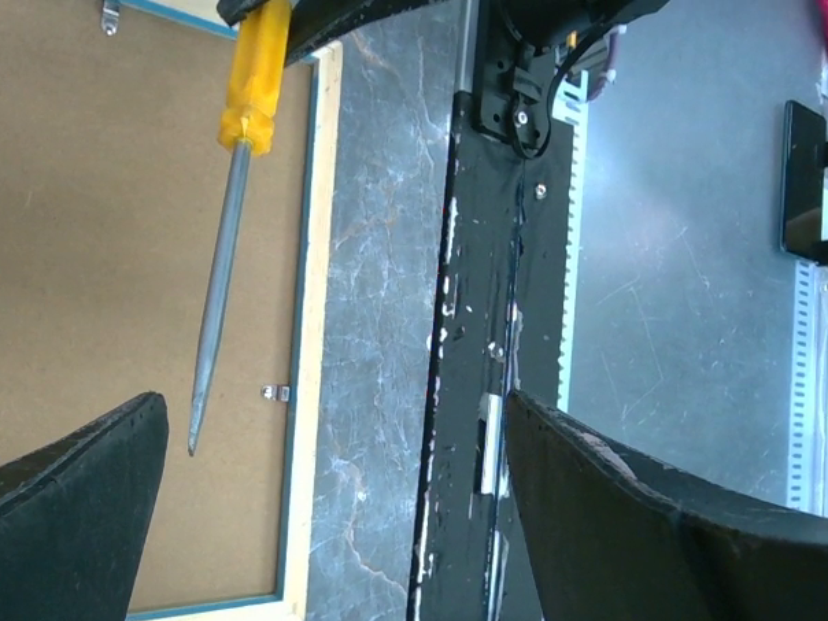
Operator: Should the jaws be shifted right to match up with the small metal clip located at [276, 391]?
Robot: no
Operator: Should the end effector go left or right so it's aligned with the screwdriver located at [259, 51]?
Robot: left
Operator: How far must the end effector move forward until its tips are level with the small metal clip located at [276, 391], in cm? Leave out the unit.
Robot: 10.5
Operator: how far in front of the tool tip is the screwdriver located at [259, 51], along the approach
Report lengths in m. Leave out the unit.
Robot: 0.100
